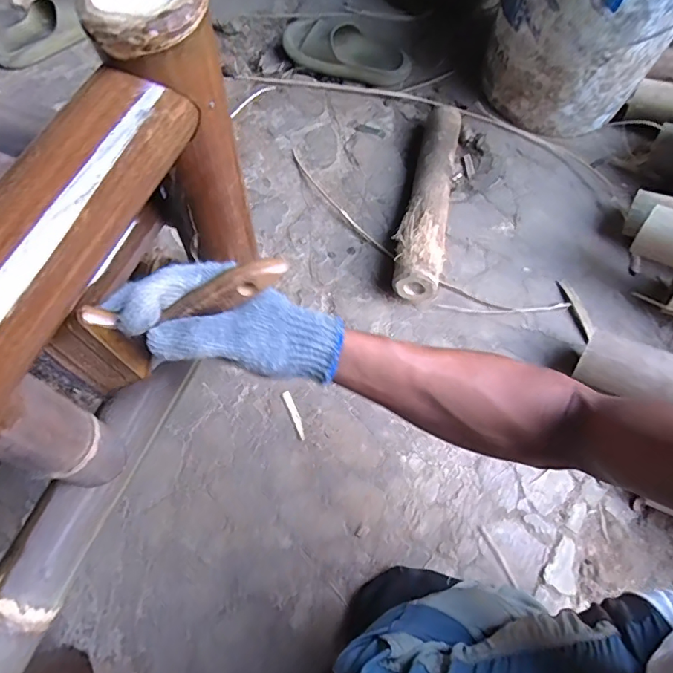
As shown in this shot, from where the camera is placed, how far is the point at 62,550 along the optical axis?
374mm

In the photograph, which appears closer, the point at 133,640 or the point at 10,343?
the point at 10,343

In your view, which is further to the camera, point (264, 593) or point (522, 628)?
point (264, 593)

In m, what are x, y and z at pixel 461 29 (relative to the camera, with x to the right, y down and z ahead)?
(0.245, -0.602, 0.931)

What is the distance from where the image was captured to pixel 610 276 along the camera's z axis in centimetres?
75.5

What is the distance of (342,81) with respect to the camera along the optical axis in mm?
905

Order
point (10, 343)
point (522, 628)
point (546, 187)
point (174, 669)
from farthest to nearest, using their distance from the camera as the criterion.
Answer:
1. point (546, 187)
2. point (174, 669)
3. point (522, 628)
4. point (10, 343)

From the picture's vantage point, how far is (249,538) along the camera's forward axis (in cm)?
59.0

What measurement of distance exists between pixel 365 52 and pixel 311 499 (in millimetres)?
800

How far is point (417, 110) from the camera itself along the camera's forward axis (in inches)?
34.83

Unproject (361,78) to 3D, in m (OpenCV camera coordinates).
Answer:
(0.047, -0.483, 0.888)

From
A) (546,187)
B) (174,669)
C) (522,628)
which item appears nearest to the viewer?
(522,628)

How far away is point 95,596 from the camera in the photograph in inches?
22.01

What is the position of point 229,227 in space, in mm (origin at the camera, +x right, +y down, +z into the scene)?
(-92, -94, 409)

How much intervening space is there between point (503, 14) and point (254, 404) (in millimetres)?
705

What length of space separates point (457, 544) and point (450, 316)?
1.038 feet

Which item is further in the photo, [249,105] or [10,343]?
[249,105]

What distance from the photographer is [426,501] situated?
2.016 ft

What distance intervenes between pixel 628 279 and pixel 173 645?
2.674 ft

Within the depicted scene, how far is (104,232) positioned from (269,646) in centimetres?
50.1

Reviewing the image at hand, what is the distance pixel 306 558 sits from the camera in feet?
1.91

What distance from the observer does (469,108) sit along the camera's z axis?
856 millimetres

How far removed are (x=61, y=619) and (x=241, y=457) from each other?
0.874 ft
